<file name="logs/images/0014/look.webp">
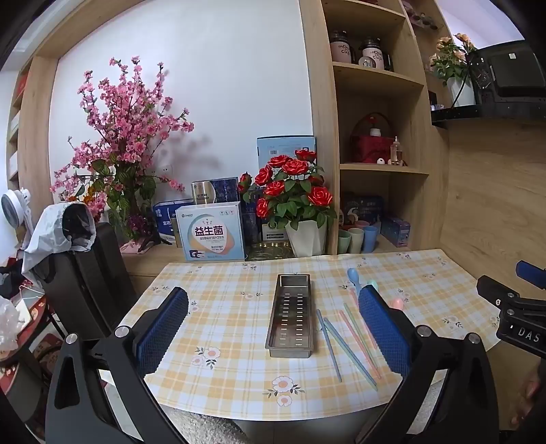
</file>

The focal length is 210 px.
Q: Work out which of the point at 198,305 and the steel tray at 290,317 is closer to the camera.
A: The steel tray at 290,317 is closest.
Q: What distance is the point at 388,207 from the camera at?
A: The point at 388,207 sits about 103.1 centimeters away.
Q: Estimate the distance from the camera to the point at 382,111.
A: 86.9 centimeters from the camera.
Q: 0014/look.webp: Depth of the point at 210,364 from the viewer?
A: It's roughly 36.4 centimeters from the lens.
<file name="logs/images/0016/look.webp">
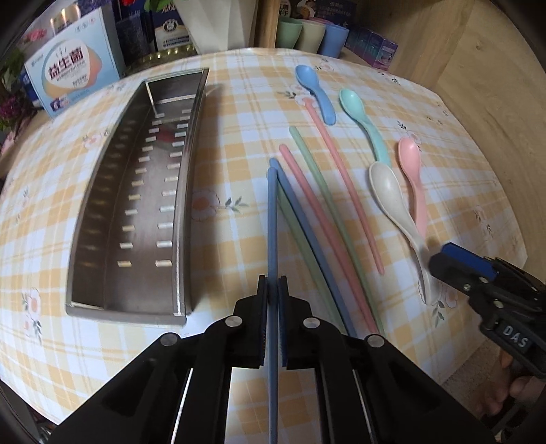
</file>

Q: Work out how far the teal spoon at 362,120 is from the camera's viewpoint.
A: 22.6 centimeters or so.
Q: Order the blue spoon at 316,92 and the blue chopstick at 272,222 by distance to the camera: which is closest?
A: The nearer one is the blue chopstick.
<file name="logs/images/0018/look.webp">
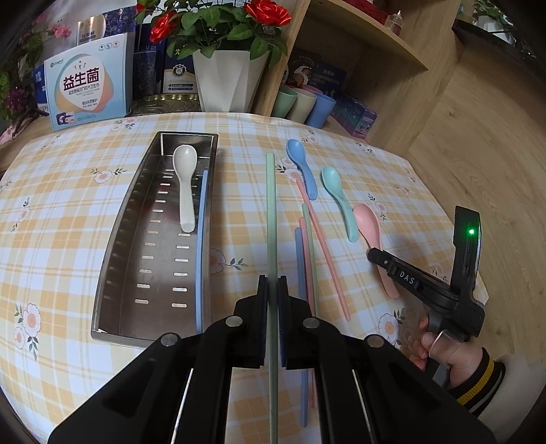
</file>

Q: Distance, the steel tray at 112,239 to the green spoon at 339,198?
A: It's about 30.0 centimeters.
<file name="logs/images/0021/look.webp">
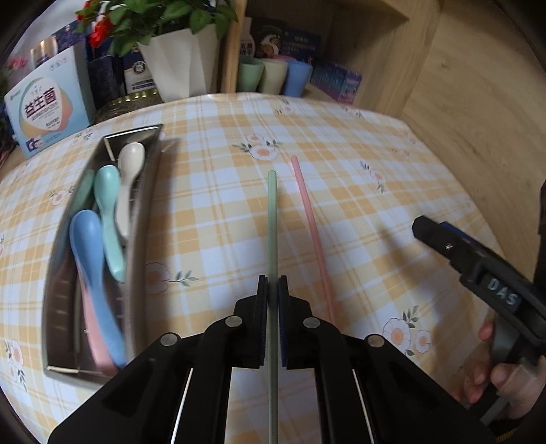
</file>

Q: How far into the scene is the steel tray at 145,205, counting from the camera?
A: Somewhere near 16.9 centimeters.
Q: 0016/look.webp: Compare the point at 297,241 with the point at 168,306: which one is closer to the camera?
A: The point at 168,306 is nearer.
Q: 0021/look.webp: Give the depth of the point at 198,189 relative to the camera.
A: Its depth is about 21.8 centimeters.
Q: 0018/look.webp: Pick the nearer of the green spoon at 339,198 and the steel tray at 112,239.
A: It looks like the steel tray is nearer.
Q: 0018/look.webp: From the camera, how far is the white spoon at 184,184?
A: Close to 23.8 centimeters.
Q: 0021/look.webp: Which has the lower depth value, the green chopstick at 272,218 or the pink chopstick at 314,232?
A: Should be the green chopstick.
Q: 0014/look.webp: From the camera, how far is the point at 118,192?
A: It's roughly 88.2 centimeters from the lens.
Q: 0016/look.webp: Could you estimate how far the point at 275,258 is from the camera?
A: The camera is 14.7 centimeters from the point at 275,258.
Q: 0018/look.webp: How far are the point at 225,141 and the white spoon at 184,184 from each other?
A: Looks like 16.1 centimeters.
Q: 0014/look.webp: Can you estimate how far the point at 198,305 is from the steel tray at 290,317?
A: About 27.2 centimeters apart.
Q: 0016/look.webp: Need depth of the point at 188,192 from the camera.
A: Looks like 15.1 centimeters.
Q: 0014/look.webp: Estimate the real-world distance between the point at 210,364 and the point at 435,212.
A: It comes to 96.8 centimeters.
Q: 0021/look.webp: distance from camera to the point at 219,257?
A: About 17.7 centimeters from the camera.
